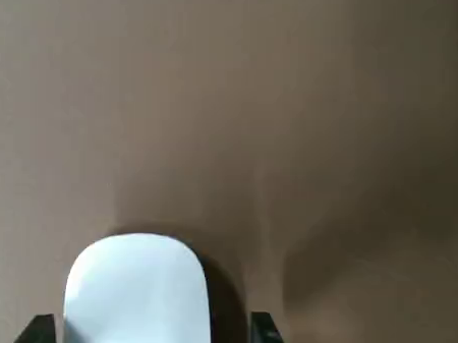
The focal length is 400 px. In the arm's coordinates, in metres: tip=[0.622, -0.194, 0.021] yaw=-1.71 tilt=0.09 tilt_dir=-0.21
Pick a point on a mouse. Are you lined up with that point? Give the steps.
Mouse: pixel (136, 310)
Going straight down, the gripper lands at: (155, 322)
Gap right in the picture ≈ -0.007 m
Gap up in the picture ≈ 0.006 m
Picture right, in the arm's axes = (cos(yaw), sin(yaw)) = (cos(-1.71), sin(-1.71)) = (-0.139, -0.990)
Picture up, in the arm's axes = (-sin(yaw), cos(yaw)) = (0.990, -0.139)
Move = gap right · picture right + gap up · picture up = -0.007 · (-0.139, -0.990) + 0.006 · (0.990, -0.139) = (0.007, 0.006) m
New position = tip + move = (0.622, -0.194) + (0.007, 0.006) = (0.629, -0.188) m
Length of the move = √(0.007² + 0.006²) = 0.009 m
Lined up (within 0.02 m)? 0.009 < 0.02, so yes
